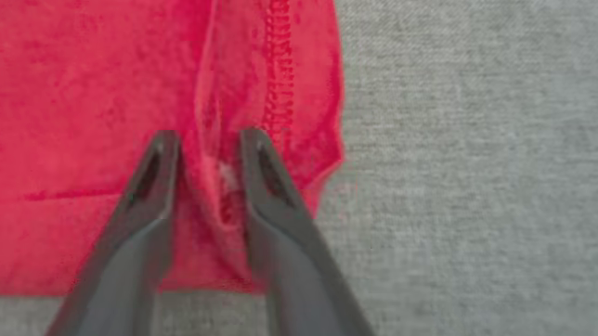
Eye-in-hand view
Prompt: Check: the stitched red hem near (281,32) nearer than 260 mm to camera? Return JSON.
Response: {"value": true}

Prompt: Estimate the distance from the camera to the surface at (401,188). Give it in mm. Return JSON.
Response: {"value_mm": 105}

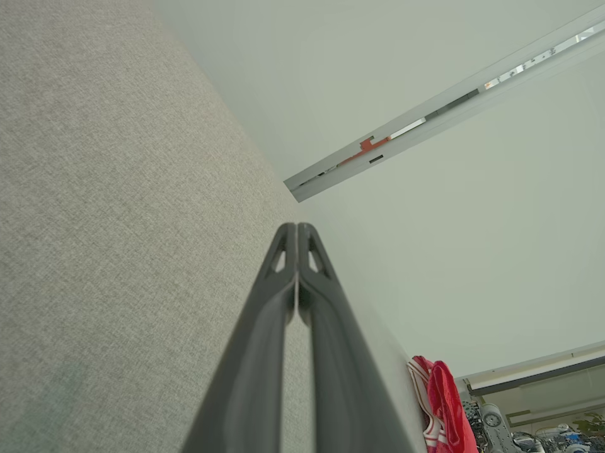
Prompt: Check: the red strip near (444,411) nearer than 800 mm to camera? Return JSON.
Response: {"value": true}

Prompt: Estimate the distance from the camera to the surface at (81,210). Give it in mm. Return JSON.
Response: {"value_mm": 169}

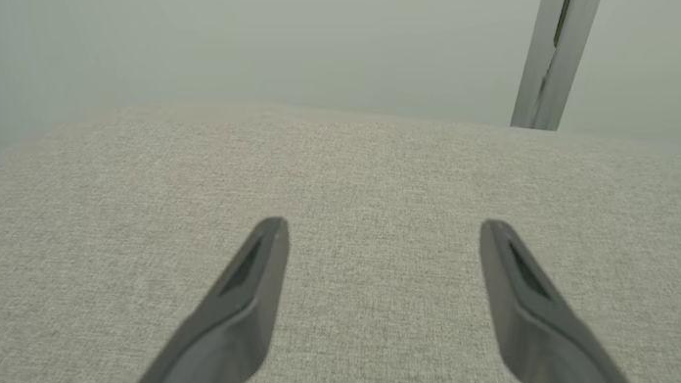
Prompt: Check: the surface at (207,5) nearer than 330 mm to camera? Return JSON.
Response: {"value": false}

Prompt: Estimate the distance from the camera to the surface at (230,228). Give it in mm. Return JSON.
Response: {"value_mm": 286}

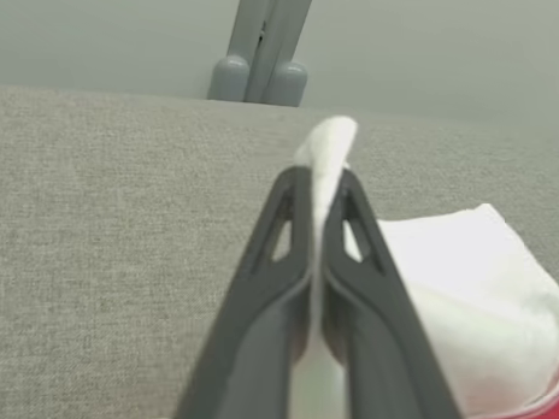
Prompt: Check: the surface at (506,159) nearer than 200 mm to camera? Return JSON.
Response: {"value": false}

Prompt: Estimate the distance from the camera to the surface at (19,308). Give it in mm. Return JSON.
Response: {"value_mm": 206}

